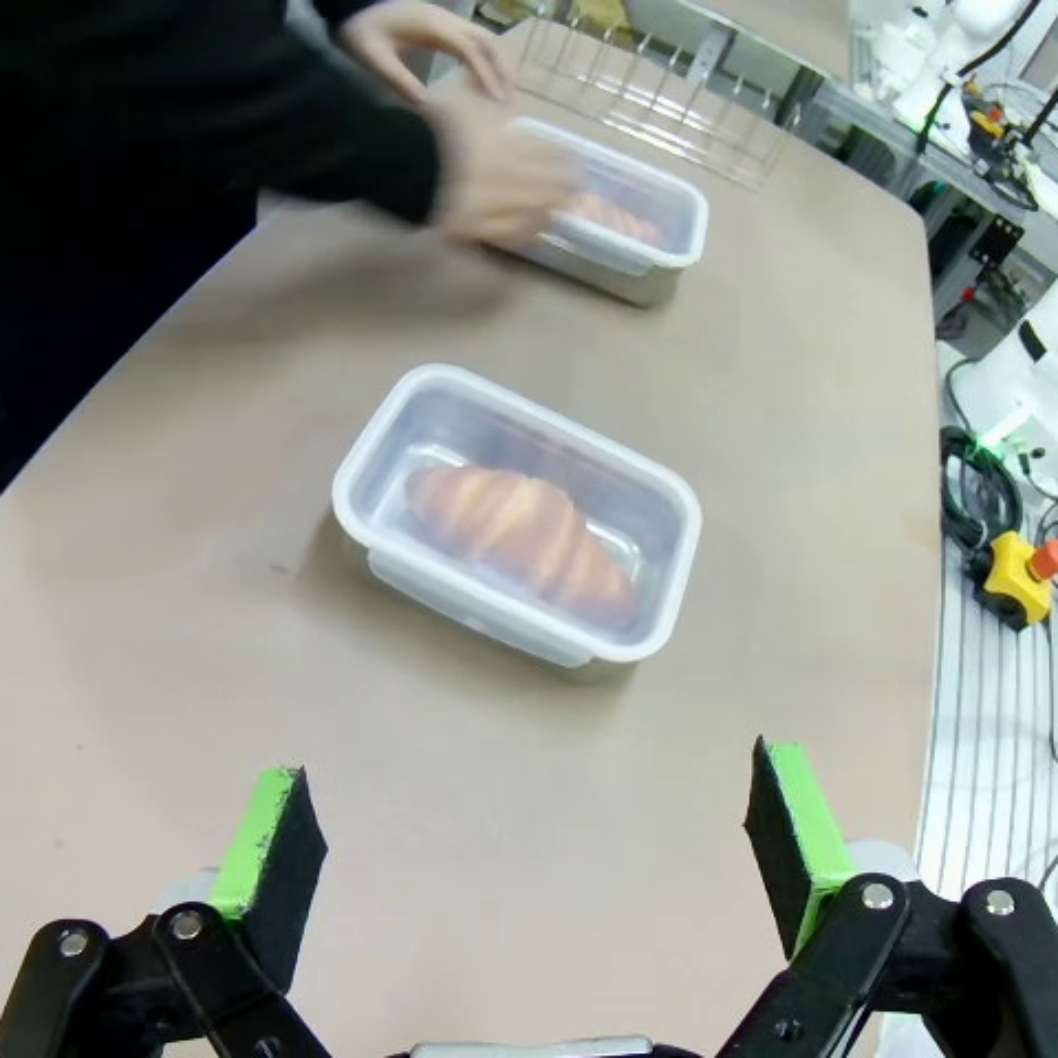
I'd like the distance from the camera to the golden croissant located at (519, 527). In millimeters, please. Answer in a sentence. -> Relative to the camera, the golden croissant located at (519, 527) sits at a depth of 442 millimeters.
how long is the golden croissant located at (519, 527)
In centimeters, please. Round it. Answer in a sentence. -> The estimate for the length of the golden croissant located at (519, 527) is 15 centimeters.
